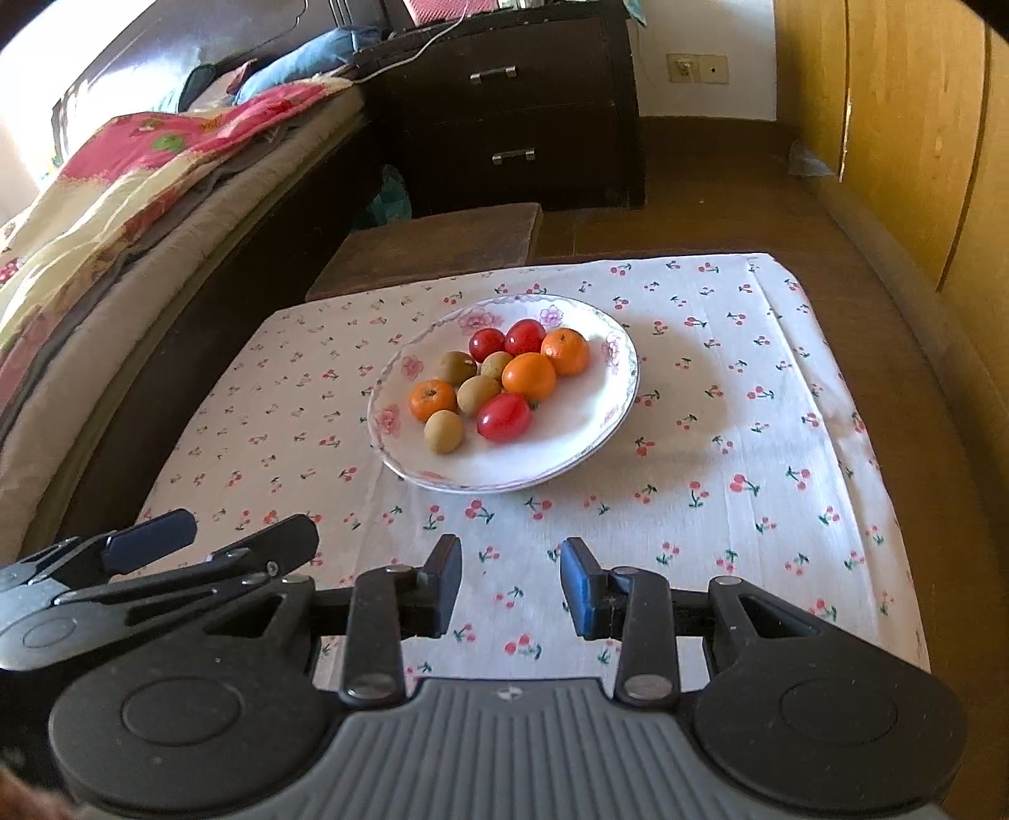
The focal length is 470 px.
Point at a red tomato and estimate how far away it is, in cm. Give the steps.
Position in the image: (506, 417)
Edges: (481, 435), (526, 401)
Span in pixels = sqrt((526 - 481)**2 + (435 - 401)**2) = 56 px
Real span ~ 3.5 cm
Distance from the camera = focal length * real span / span in pixels = 470 * 3.5 / 56 = 29.4 cm
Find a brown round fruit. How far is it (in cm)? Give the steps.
Position in the image: (478, 391)
Edges: (459, 408), (491, 378)
Span in pixels = sqrt((491 - 459)**2 + (408 - 378)**2) = 44 px
Real span ~ 2.9 cm
Distance from the camera = focal length * real span / span in pixels = 470 * 2.9 / 44 = 31.0 cm
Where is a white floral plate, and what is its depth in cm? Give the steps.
Position in the image: (586, 408)
Edges: (368, 411), (638, 377)
Span in pixels = sqrt((638 - 368)**2 + (411 - 377)**2) = 272 px
Real span ~ 18.3 cm
Distance from the camera = focal length * real span / span in pixels = 470 * 18.3 / 272 = 31.6 cm
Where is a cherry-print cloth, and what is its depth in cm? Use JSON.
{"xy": [741, 465], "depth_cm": 26.2}
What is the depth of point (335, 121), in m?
0.708
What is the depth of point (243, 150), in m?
0.528
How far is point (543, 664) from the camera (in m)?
0.221
